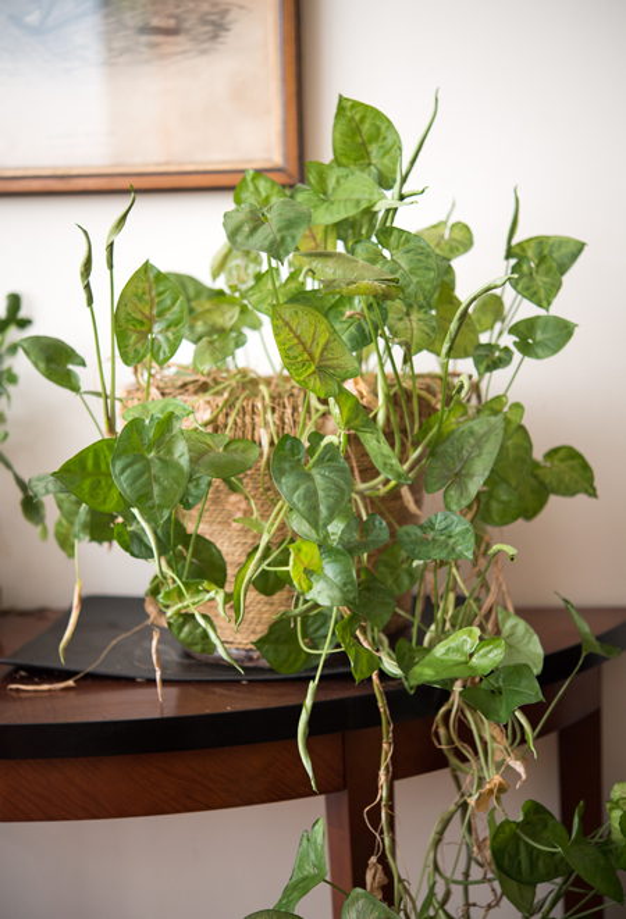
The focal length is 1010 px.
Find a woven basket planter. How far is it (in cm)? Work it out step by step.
Position in the image: (269, 424)
Endpoints: (230, 374), (291, 605)
Span in the image = √((291 − 230)² + (605 − 374)²) = 239 px
Physical span ≈ 18.5 cm
Depth = focal length × physical span ÷ span in the image = 1010 × 18.5 ÷ 239 = 78.2 cm
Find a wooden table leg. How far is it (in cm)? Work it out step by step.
Position in the image: (582, 784)
Endpoints: (584, 907), (587, 715)
Span in the image = √((587 − 584)² + (907 − 715)²) = 192 px
Physical span ≈ 19.4 cm
Depth = focal length × physical span ÷ span in the image = 1010 × 19.4 ÷ 192 = 102.1 cm
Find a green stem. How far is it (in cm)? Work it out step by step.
Position in the image: (113, 349)
Endpoints: (111, 266), (113, 433)
Span in the image = √((113 − 111)² + (433 − 266)²) = 167 px
Physical span ≈ 11.9 cm
Depth = focal length × physical span ÷ span in the image = 1010 × 11.9 ÷ 167 = 72.0 cm
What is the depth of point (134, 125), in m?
1.04
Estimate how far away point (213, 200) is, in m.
1.06
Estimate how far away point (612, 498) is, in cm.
106.0
